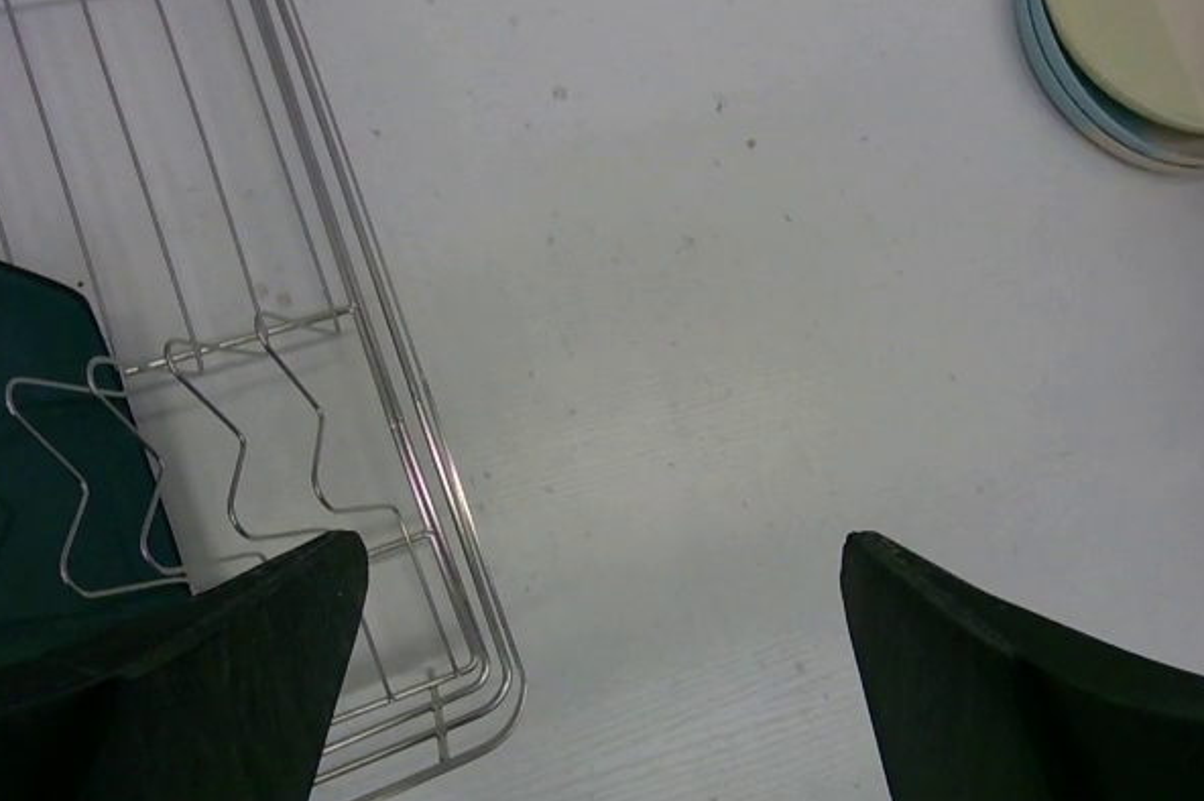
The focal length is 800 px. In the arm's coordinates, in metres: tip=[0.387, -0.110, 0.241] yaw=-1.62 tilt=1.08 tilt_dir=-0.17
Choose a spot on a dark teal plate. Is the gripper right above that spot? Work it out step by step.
Dark teal plate: at (37, 472)
Spot straight below the gripper: (516, 584)
Gap right in the picture ≈ -0.178 m
Gap up in the picture ≈ 0.038 m
Picture right, in the arm's axes = (cos(yaw), sin(yaw)) = (cos(-1.62), sin(-1.62)) = (-0.049, -0.999)
Picture up, in the arm's axes = (-sin(yaw), cos(yaw)) = (0.999, -0.049)
Move = gap right * picture right + gap up * picture up = -0.178 * (-0.049, -0.999) + 0.038 * (0.999, -0.049) = (0.047, 0.176) m
Target = tip + move = (0.387, -0.110) + (0.047, 0.176) = (0.434, 0.066) m
Length of the move = sqrt(0.047^2 + 0.176^2) = 0.182 m
Lined up (within 0.02 m)? 0.182 >= 0.02, so no
